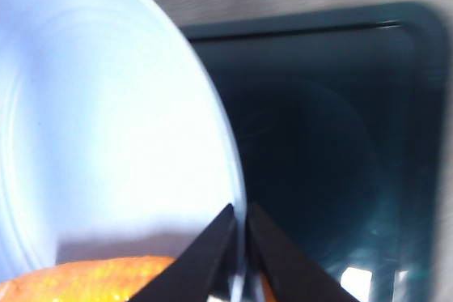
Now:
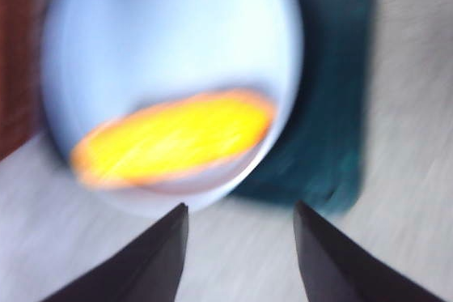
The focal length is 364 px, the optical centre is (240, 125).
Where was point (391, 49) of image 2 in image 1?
out of view
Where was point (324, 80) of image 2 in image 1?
[387, 157]
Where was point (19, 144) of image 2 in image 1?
hidden
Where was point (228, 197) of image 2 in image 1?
hidden
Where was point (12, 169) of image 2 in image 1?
hidden
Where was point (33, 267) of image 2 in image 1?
out of view
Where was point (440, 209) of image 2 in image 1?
out of view
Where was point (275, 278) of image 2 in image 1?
out of view
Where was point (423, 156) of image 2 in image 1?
out of view
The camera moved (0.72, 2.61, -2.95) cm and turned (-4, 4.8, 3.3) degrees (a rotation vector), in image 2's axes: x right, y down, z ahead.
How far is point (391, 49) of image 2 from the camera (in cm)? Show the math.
In image 1: out of view, so can't triangulate
Depth by eye ~ 20.2 cm
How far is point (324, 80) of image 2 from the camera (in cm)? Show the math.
In image 1: (387, 157)
Lens distortion: small
Without the rotation = (387, 157) rotated by (4, -4.8, -3.3) degrees = (353, 124)
Disparity in y = 124 - 80 = 44 px
Pixels from centre = 124 - 125 = -1 px
Depth = (focal length * move down - pixels from centre * move ahead) / disparity = (364 * 2.61 - (-1) * (-2.95)) / 44 = (950.04 - 2.95) / 44 = 947.09 / 44 = 21.5 cm
